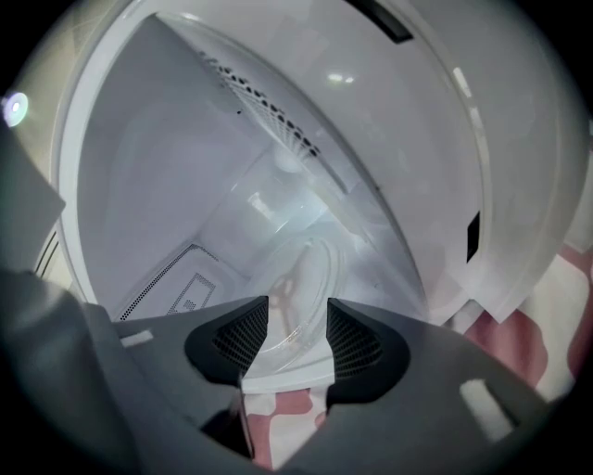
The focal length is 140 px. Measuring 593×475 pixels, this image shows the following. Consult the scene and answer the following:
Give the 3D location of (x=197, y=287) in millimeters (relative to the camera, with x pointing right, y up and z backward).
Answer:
(-202, -107, -241)

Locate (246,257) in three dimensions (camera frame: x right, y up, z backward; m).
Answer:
(-0.122, -0.056, -0.329)

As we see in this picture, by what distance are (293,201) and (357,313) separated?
0.837 feet

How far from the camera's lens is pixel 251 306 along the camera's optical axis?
3.18 inches

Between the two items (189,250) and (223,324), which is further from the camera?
(189,250)

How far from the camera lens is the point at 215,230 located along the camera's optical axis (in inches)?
11.41

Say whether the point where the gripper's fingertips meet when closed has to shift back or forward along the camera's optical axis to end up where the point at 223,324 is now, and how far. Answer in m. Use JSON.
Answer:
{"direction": "back", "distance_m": 0.051}

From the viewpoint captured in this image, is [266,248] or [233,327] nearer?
[233,327]

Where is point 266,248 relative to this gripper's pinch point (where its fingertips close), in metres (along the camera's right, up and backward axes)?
(-0.066, 0.021, -0.226)

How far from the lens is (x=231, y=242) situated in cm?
30.8

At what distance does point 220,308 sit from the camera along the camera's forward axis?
0.07 m

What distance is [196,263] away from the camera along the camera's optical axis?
266 millimetres

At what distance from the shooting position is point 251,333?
0.07 metres

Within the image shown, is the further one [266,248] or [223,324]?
[266,248]

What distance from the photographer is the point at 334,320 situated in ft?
0.27

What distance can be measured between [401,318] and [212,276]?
0.34 metres

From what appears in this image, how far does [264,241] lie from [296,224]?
0.09 metres

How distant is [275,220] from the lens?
308 mm

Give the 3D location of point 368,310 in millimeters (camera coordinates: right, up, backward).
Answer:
(41, -43, -68)

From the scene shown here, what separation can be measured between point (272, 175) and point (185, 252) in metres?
0.25

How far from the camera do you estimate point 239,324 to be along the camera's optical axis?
0.06m

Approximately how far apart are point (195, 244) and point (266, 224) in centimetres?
17.4

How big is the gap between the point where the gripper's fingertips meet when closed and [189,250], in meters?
0.28

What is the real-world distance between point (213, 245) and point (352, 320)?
0.33 meters
